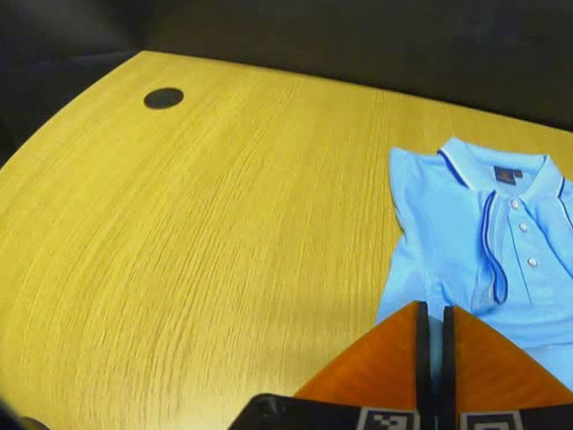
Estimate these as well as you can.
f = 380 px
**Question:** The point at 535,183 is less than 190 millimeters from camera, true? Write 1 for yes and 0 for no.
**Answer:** 0

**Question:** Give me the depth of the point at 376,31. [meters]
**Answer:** Approximately 0.401 meters.

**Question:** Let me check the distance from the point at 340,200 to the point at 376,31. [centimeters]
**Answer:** Approximately 25.8 centimeters.

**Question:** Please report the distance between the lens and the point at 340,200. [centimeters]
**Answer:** Approximately 33.2 centimeters.

